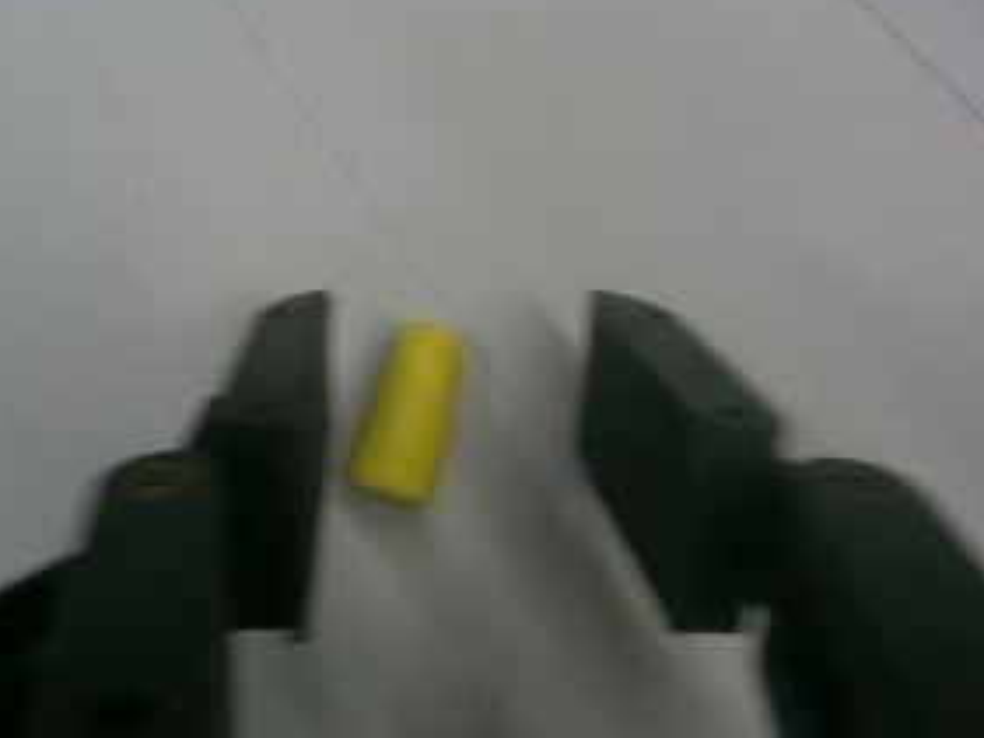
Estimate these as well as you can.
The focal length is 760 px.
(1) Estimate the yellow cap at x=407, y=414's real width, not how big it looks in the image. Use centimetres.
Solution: About 1.1 centimetres.
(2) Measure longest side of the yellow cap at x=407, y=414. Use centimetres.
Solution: I'd guess 2.5 centimetres.
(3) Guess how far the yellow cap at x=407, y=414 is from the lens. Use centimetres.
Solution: It's 10.0 centimetres away.
